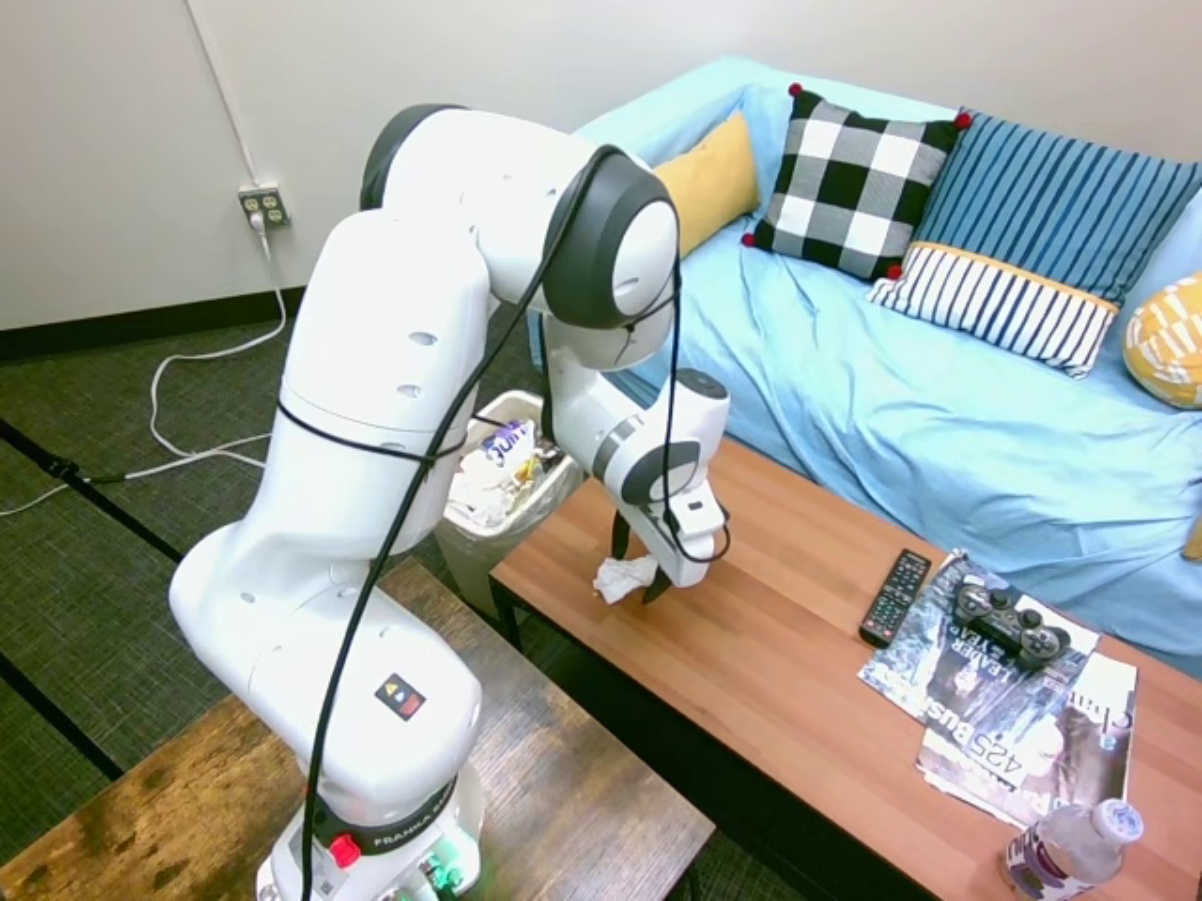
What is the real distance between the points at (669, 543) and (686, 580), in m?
0.051
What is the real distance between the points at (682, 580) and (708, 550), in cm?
5.0
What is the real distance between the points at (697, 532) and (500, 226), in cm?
53.3
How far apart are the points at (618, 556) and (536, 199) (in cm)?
71.3
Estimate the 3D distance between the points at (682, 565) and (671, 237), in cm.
54.4
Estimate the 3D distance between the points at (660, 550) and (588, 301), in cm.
57.1
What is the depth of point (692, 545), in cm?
89.4
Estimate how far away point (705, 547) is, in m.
0.904
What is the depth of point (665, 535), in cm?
93.9
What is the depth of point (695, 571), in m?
0.916
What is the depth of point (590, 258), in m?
0.415
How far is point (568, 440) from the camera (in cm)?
83.7
